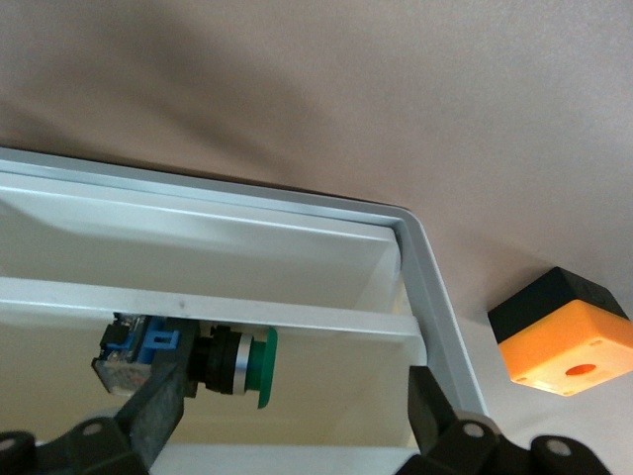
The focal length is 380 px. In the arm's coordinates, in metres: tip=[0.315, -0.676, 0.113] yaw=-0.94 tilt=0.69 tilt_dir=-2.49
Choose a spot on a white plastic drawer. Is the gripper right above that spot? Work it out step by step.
White plastic drawer: pixel (297, 317)
Where the gripper would land: (295, 386)
Offset right in the picture ≈ 0.001 m
Offset up in the picture ≈ 0.003 m
Picture right, in the arm's axes = (cos(yaw), sin(yaw)) = (cos(-0.94), sin(-0.94)) = (0.590, -0.808)
Picture up, in the arm's axes = (-sin(yaw), cos(yaw)) = (0.808, 0.590)
Move = offset right × picture right + offset up × picture up = 0.001 × (0.590, -0.808) + 0.003 × (0.808, 0.590) = (0.003, 0.001) m
New position = tip + move = (0.315, -0.676) + (0.003, 0.001) = (0.318, -0.675) m
Distance to move = √(0.003² + 0.001²) = 0.003 m
Lined up (within 0.02 m)? 0.003 < 0.02, so yes
